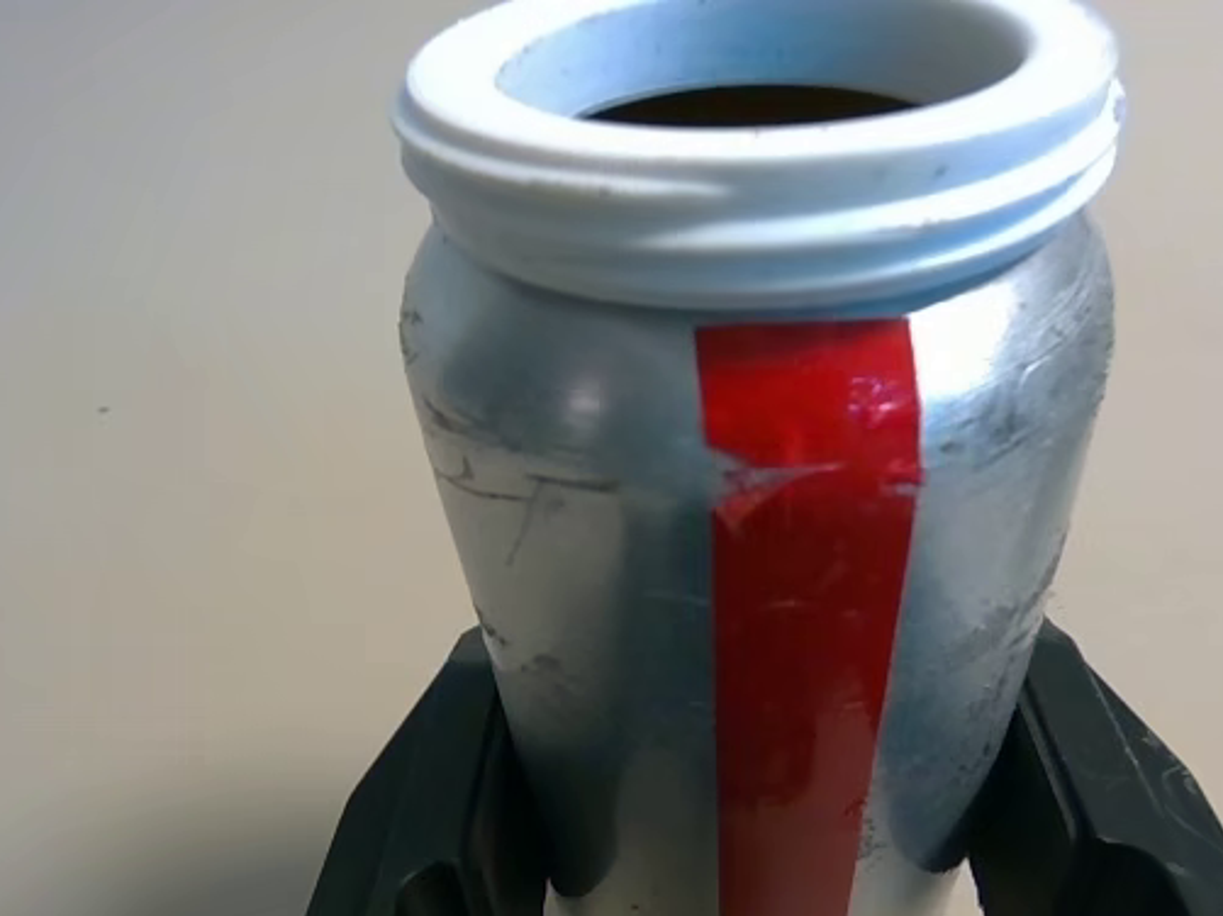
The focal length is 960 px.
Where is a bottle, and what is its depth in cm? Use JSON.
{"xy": [775, 563], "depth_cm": 6.2}
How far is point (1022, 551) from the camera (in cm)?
7.0
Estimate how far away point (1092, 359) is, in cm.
6.5
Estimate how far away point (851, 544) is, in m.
0.062
